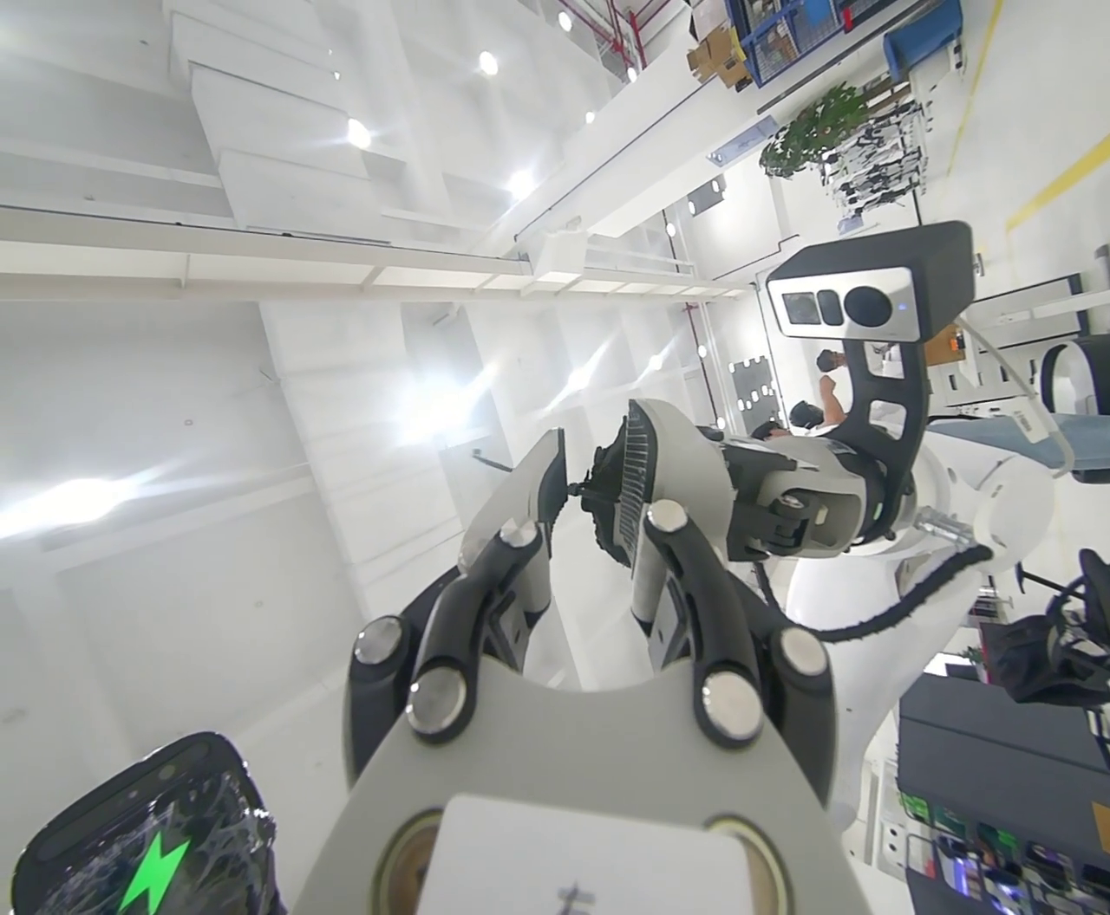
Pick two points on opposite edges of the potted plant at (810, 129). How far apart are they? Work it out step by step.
Physical size ≈ 54.0 cm
Endpoints: (798, 113), (827, 151)
Size in the image = sqrt((827 - 798)^2 + (151 - 113)^2) = 48 px
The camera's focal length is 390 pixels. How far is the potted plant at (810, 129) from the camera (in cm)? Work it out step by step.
Depth = focal length * physical size / size in the image = 390 * 54.0 / 48 = 438.8 cm
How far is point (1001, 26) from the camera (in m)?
2.573
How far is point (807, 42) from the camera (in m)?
3.755
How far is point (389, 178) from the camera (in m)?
4.288
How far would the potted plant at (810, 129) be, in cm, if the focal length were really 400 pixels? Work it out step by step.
Depth = focal length * physical size / size in the image = 400 * 54.0 / 48 = 450.0 cm
